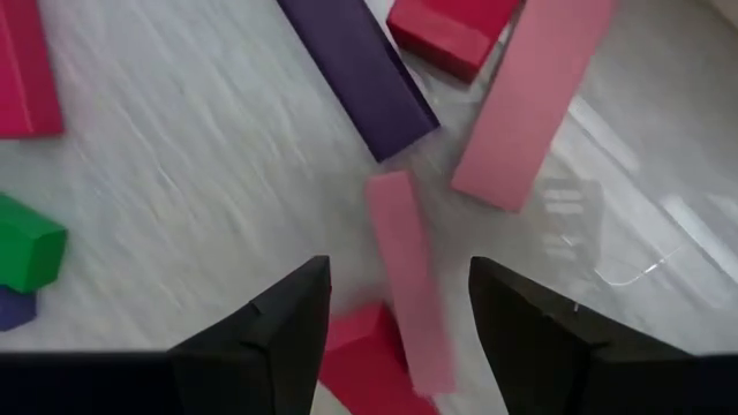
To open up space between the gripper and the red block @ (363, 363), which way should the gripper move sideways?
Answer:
Right
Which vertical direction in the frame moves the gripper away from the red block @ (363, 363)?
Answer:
Up
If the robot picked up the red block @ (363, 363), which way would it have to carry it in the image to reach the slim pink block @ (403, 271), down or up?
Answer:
Up
